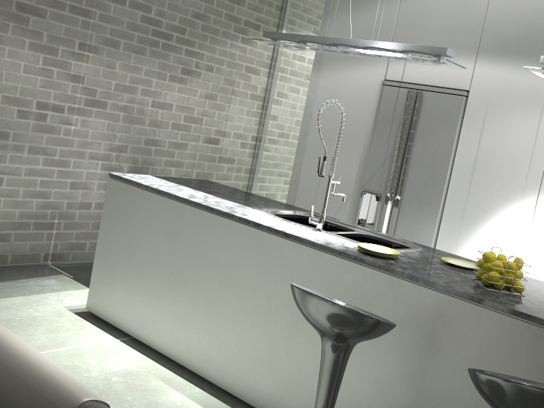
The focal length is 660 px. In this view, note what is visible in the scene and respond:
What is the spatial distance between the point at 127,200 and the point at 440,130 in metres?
2.35

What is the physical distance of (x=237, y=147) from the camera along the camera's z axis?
22.6 feet

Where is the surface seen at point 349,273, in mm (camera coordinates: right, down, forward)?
(378, 336, 3183)

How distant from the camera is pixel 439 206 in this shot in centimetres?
489

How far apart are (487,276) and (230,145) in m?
4.21

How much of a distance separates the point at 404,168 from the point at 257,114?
2354 mm

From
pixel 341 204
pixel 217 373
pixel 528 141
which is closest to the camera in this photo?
pixel 217 373

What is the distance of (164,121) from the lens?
241 inches

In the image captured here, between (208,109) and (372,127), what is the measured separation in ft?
6.08

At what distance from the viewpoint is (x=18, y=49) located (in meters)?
4.97

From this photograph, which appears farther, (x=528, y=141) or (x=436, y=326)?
(x=528, y=141)

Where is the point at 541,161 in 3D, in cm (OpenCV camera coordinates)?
(186, -29, 444)

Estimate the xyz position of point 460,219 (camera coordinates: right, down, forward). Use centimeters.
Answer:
(140, 12, 482)

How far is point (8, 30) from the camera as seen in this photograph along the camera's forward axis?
16.0 ft

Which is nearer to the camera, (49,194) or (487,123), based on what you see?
(487,123)

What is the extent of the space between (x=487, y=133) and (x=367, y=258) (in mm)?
2057

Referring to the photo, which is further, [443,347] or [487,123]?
[487,123]

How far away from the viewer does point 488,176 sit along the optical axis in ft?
15.4

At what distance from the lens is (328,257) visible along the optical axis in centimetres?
327

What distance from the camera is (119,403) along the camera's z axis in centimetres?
338

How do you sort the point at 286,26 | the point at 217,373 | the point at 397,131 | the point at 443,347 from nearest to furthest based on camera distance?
the point at 443,347, the point at 217,373, the point at 397,131, the point at 286,26

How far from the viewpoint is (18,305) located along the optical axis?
4516mm

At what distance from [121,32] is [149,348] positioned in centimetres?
277
